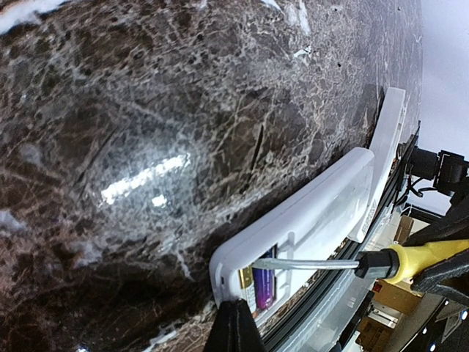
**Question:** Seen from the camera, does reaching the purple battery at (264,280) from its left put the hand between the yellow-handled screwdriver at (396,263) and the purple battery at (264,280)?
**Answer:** No

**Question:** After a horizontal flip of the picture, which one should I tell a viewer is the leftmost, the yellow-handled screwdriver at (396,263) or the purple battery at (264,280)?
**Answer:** The yellow-handled screwdriver

